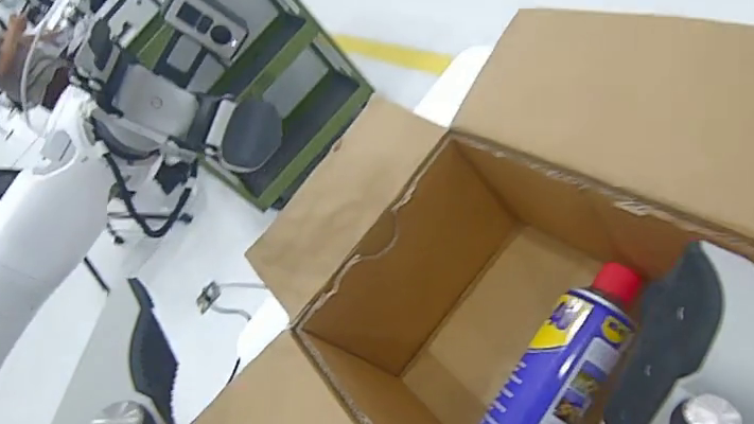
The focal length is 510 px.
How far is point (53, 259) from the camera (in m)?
0.456
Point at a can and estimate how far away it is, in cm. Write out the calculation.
Location: (555, 392)
Endpoints: (528, 349), (594, 391)
Size in the image = √((594 - 528)² + (391 - 349)²) = 78 px
Actual size ≈ 6.0 cm
Distance = focal length · actual size / size in the image = 510 · 6.0 / 78 = 39.2 cm
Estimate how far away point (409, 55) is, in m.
2.092
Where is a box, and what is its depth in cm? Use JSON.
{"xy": [351, 392], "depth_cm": 39.9}
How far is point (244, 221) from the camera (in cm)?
209.9
